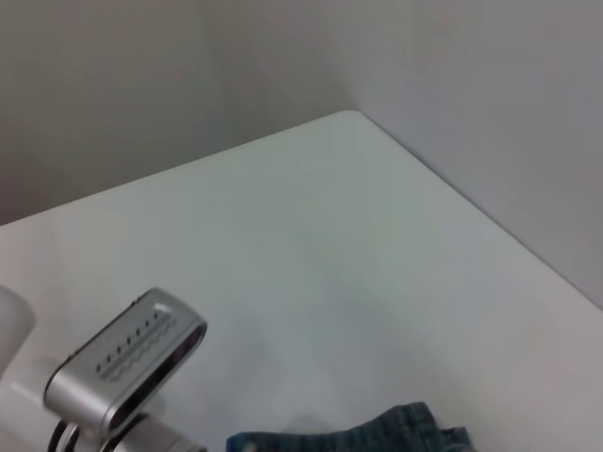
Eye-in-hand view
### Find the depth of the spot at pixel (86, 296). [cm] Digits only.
64.0

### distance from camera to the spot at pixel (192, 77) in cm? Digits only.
111.3

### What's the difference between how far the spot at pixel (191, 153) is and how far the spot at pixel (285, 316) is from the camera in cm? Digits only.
64.2

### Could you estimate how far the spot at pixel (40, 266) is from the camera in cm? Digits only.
68.9

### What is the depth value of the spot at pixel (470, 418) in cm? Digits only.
46.5

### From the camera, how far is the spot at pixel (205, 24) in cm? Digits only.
106.2

